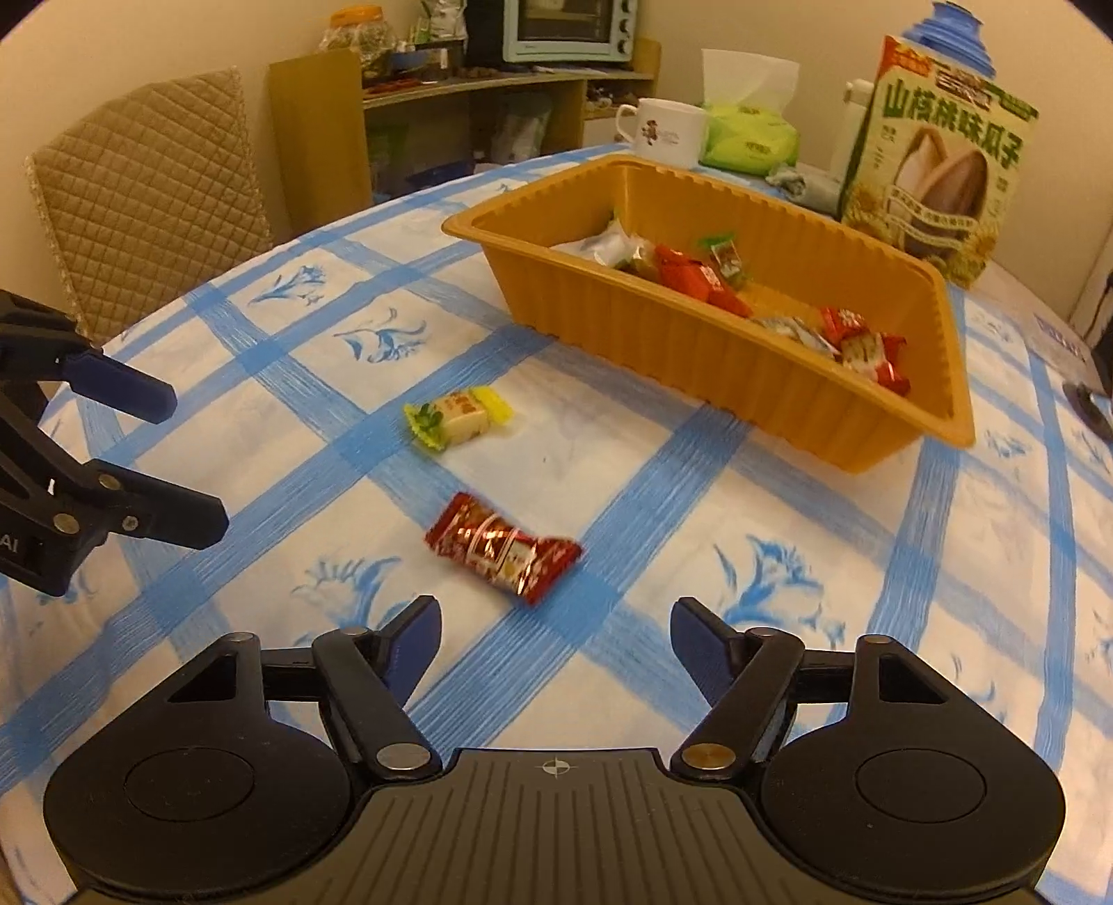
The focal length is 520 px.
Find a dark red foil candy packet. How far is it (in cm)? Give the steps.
Pixel: (469, 532)
Endpoints: (441, 515), (559, 576)
Apparent size = √((559 - 441)² + (576 - 515)²) = 133 px
Real size ≈ 5.0 cm
Depth = focal length × real size / apparent size = 520 × 5.0 / 133 = 19.5 cm
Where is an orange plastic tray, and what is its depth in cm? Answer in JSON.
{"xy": [805, 262], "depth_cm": 32.3}
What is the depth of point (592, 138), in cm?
109.6
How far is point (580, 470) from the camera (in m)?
0.226
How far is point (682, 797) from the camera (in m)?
0.050
